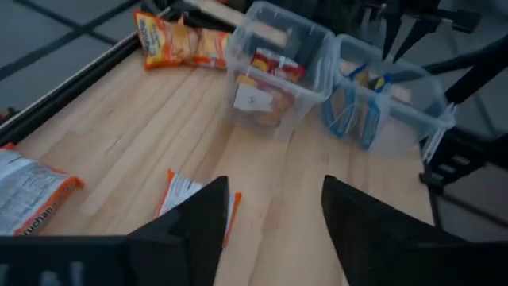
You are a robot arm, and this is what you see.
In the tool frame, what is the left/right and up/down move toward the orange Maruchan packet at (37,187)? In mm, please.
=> 286 mm to the left, then 104 mm down
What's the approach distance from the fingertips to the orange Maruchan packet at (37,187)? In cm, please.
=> 18.6 cm
